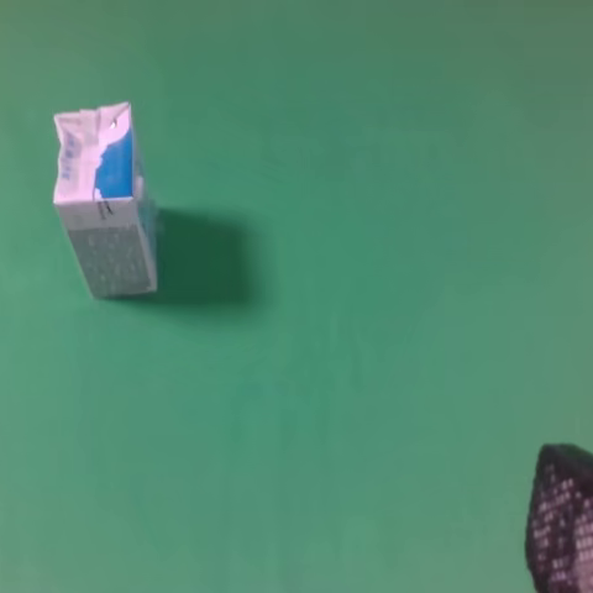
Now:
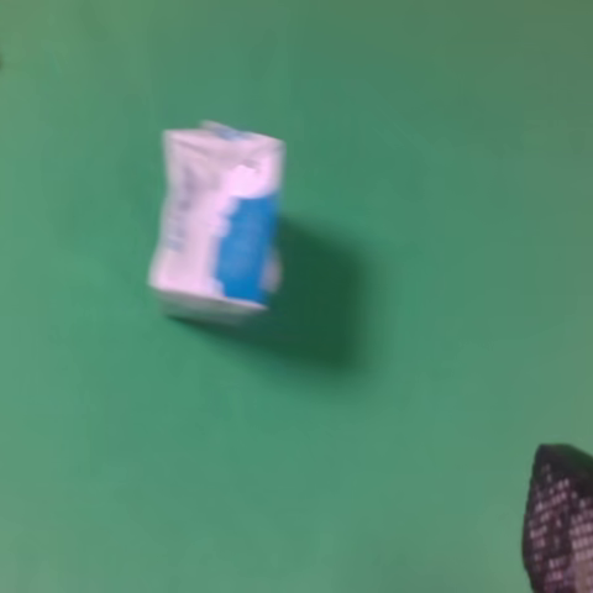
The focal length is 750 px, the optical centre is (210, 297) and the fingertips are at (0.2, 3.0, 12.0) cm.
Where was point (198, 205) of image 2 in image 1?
[79, 154]
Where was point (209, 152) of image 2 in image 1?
[82, 121]
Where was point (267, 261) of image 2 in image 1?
[135, 174]
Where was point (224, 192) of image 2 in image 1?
[99, 145]
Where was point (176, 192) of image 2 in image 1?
[63, 147]
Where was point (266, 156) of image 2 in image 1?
[125, 113]
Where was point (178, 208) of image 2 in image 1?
[65, 155]
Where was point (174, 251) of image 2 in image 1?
[64, 179]
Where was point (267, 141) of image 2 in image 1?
[122, 106]
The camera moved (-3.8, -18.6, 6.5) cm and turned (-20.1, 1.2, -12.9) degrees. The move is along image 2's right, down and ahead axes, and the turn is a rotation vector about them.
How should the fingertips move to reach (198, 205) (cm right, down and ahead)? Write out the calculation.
Same point in image 1: (79, 154)
Lens distortion: small
With the camera's turn undone = (79, 154) rotated by (20.1, -1.2, 12.9) degrees = (115, -185)
Shift in y = -185 - 205 = -390 px
Pixels from centre = -185 - 297 = -482 px
Depth = (focal length * move down - pixels from centre * move ahead) / shift = (750 * (-18.6) - (-482) * 6.5) / (-390) = (-13950 - (-3133)) / (-390) = -10817 / (-390) = 27.7 cm
Right of the camera = (x - centre x) * depth / focal length = (198 - 210) * 27.7 / 750 = -0.4 cm
Down from the camera = (y - centre y) * depth / focal length = (205 - 297) * 27.7 / 750 = -3.4 cm
From the fingertips = (right, down, depth) - fingertips = (-0.4, -3.4, 27.7) - (0.2, 3.0, 12.0) = (-0.6, -6.4, 15.7) cm
Between the fingers? no
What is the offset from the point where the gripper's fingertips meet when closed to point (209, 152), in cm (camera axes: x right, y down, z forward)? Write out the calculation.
Same point in image 1: (82, 121)
Lens distortion: small
With the camera's turn undone = (82, 121) rotated by (20.1, -1.2, 12.9) degrees = (126, -228)
Shift in y = -228 - 152 = -380 px
Pixels from centre = -228 - 297 = -525 px
Depth = (focal length * move down - pixels from centre * move ahead) / shift = (750 * (-18.6) - (-525) * 6.5) / (-380) = (-13950 - (-3412.5)) / (-380) = -10537.5 / (-380) = 27.7 cm
Right of the camera = (x - centre x) * depth / focal length = (209 - 210) * 27.7 / 750 = 0.0 cm
Down from the camera = (y - centre y) * depth / focal length = (152 - 297) * 27.7 / 750 = -5.4 cm
From the fingertips = (right, down, depth) - fingertips = (0.0, -5.4, 27.7) - (0.2, 3.0, 12.0) = (-0.2, -8.4, 15.7) cm
Between the fingers? no
